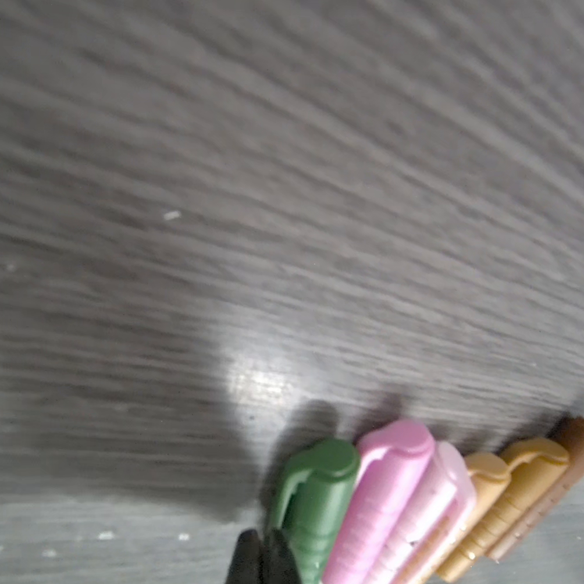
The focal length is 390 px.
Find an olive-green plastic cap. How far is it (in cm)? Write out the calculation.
Pixel: (316, 502)
Endpoints: (270, 500), (340, 525)
Span in the image = sqrt((340 - 270)^2 + (525 - 500)^2) = 74 px
Actual span ≈ 1.8 cm
Depth = focal length * actual span / span in the image = 390 * 1.8 / 74 = 9.5 cm
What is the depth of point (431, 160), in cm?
6.6
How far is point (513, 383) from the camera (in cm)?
11.0
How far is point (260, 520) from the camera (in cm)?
10.4
